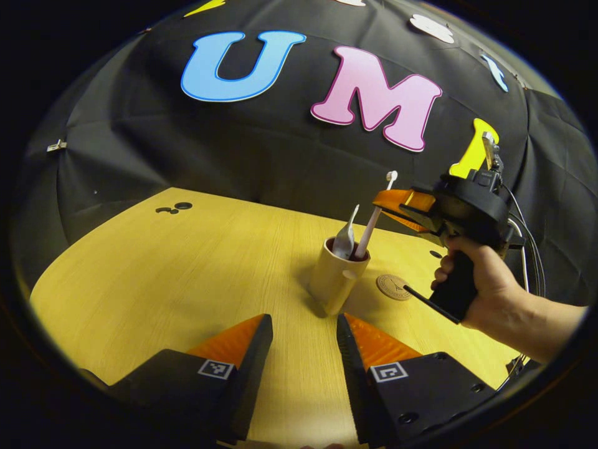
Operator: Quick check: how far is pixel x=298, y=305 from the desk at x=179, y=274? Reply in plain English.
Robot: From pixel x=298, y=305 to the desk at x=179, y=274 it is 198 millimeters.
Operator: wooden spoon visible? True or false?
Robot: False.
